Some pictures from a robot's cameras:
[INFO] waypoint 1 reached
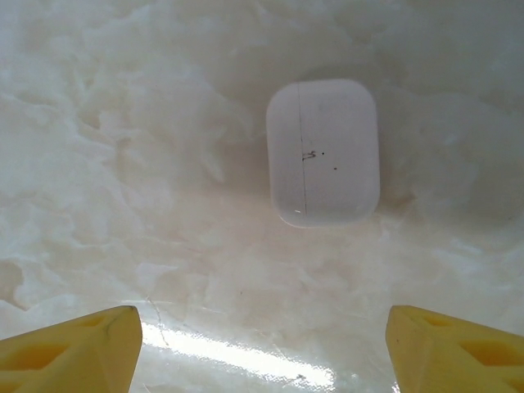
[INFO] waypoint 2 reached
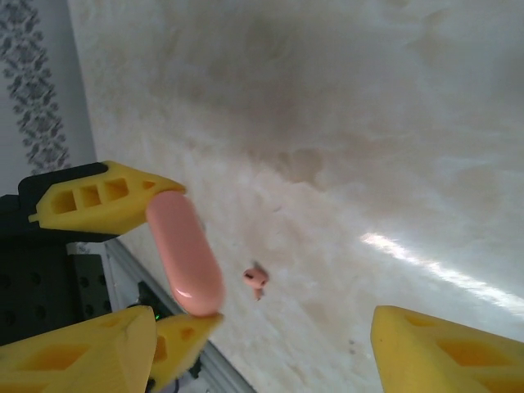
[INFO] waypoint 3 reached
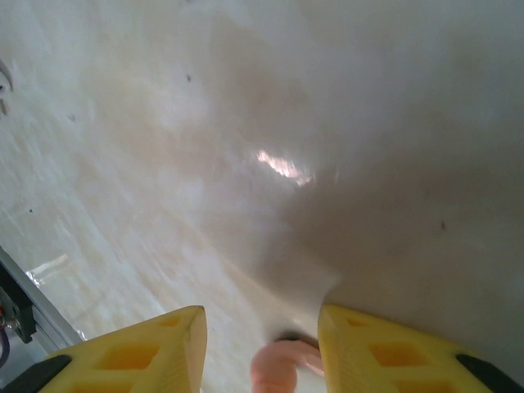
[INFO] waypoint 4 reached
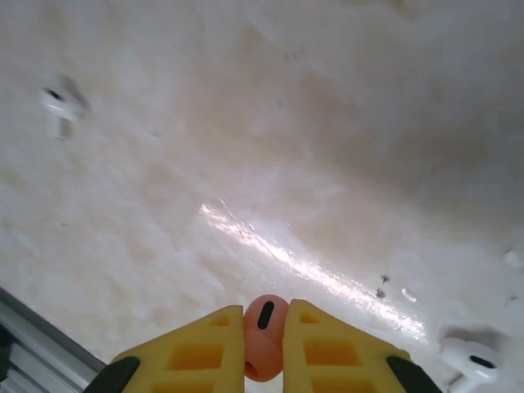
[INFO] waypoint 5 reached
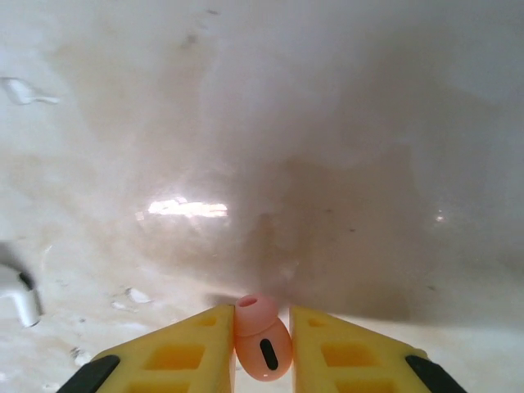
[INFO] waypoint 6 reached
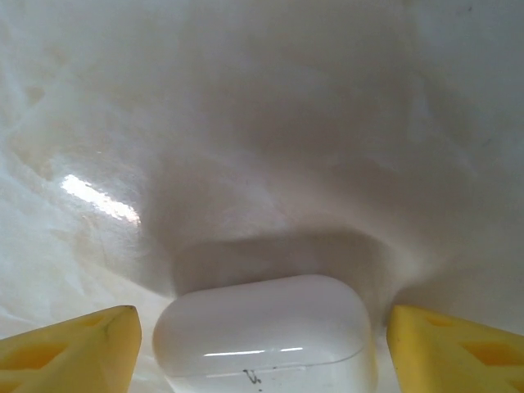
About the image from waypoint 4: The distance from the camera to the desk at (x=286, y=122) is 15.1 centimetres.
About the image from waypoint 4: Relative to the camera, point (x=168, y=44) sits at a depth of 16.4 centimetres.
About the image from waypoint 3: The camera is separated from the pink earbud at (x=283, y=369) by 10.1 centimetres.
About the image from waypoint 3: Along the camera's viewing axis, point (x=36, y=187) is 18.1 centimetres out.
